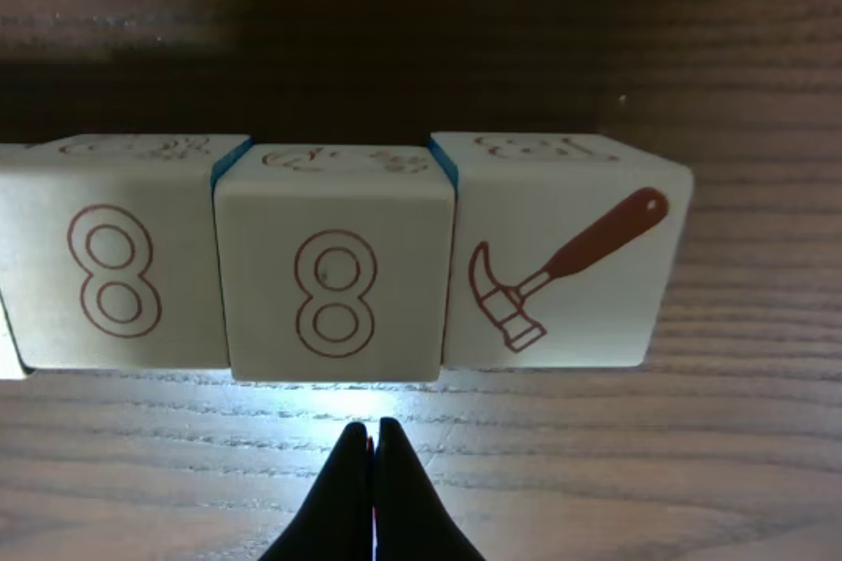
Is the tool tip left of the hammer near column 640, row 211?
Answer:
Yes.
